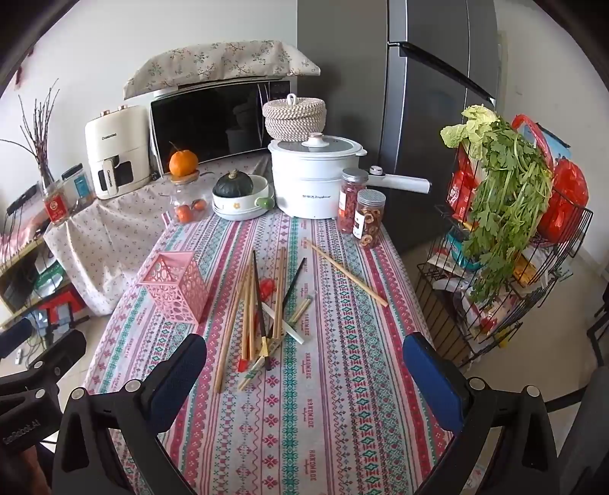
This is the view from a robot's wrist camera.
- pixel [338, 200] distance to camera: 53.2 cm
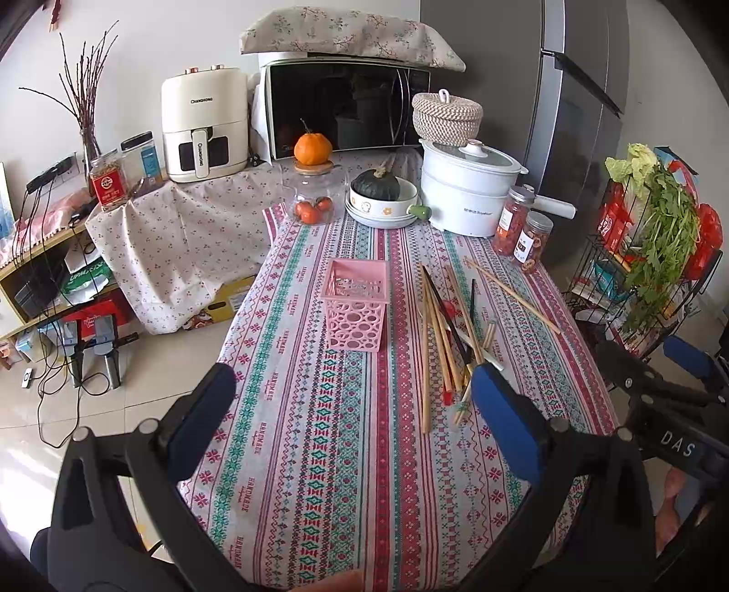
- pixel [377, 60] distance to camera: 52.7 cm
